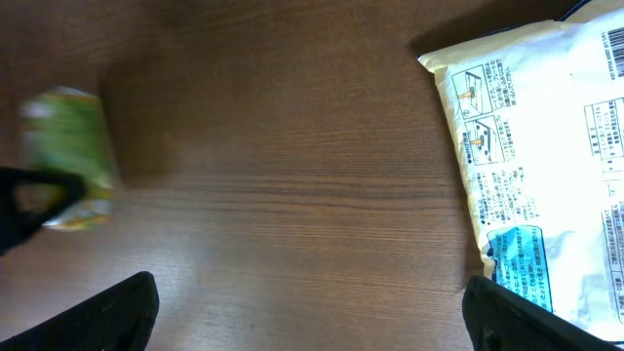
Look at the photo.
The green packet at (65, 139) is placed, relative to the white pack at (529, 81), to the left in this shot.
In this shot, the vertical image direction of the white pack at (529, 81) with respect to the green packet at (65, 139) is up.
